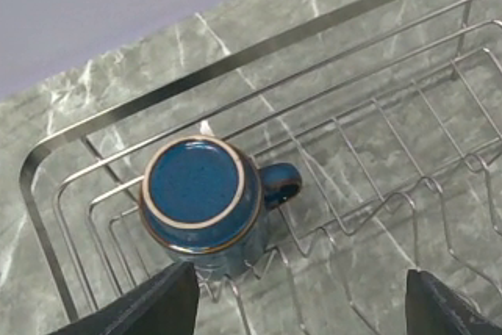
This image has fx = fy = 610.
Is the mug @ [207, 199] found to the left or right of the rack @ [471, 133] in this wrist-cam image?
1) left 2) right
1
With the mug @ [207, 199] as the reference, is the rack @ [471, 133] down or up on screen?
1) down 2) up
2
Hey, if I nudge the gripper 7 inches forward, are the fingertips going to end up short of the rack @ [471, 133]?
1) Yes 2) No
1
